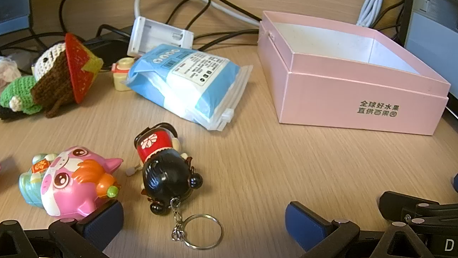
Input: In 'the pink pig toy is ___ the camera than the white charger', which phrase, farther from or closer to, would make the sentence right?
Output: Closer to.
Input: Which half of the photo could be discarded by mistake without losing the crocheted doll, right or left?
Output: Right.
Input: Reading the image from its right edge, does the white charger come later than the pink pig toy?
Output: No.
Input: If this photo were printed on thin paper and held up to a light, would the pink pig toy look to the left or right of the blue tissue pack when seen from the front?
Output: Left.
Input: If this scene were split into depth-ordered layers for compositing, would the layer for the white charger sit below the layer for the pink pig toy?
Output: Yes.
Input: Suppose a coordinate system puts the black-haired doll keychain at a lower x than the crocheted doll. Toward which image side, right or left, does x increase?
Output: Left.
